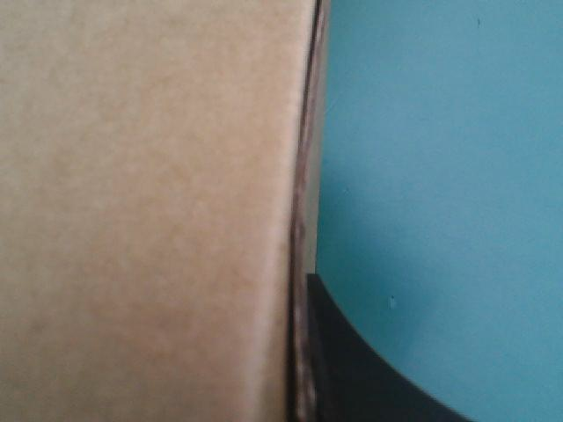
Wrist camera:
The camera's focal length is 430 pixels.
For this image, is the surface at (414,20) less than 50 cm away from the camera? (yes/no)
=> Yes.
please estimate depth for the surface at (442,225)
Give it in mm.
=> Its depth is about 244 mm.
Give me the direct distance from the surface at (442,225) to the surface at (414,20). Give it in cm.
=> About 12.3 cm.
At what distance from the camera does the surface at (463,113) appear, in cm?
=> 24.9 cm.
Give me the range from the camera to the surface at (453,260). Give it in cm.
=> Roughly 24.0 cm.
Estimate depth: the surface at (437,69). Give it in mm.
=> 255 mm from the camera.
